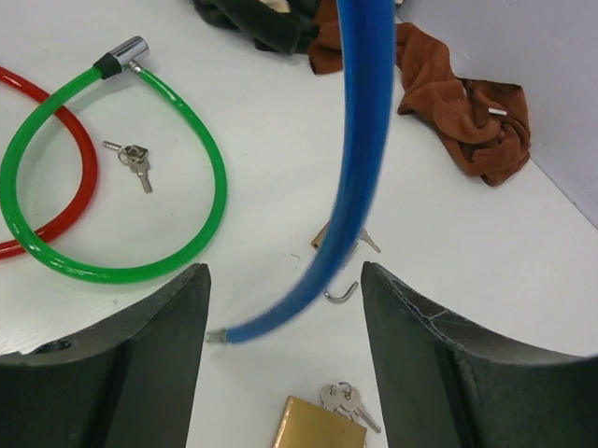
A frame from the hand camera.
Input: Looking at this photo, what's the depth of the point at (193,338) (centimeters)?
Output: The point at (193,338) sits 12.2 cm from the camera.
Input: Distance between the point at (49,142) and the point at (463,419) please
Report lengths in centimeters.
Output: A string stretched from the point at (49,142) to the point at (463,419) would measure 40.3 cm.
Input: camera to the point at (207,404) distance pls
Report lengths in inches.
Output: The distance from the camera to the point at (207,404) is 11.7 in.
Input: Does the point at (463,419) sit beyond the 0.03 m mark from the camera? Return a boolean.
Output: true
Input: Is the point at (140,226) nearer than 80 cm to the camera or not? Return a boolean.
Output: true
